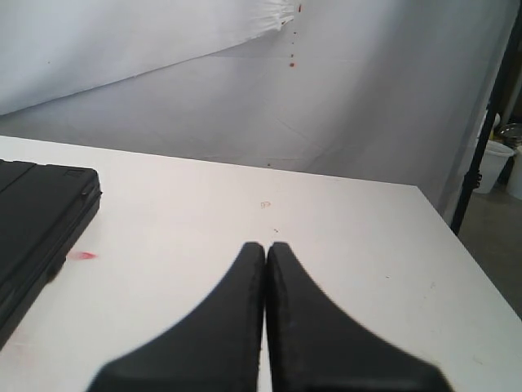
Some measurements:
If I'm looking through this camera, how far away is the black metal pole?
99cm.

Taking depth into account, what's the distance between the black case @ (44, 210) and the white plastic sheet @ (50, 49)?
63cm.

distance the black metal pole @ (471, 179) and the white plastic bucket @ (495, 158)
177cm.

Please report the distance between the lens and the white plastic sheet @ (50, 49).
89cm.

